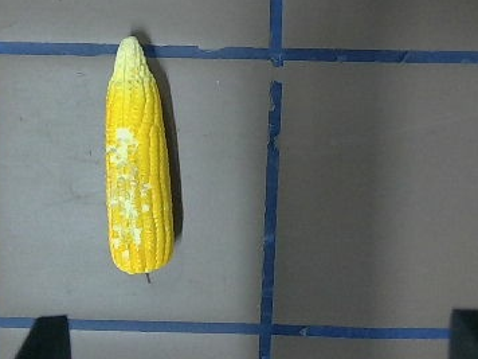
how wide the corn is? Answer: 46 millimetres.
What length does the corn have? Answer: 181 millimetres.
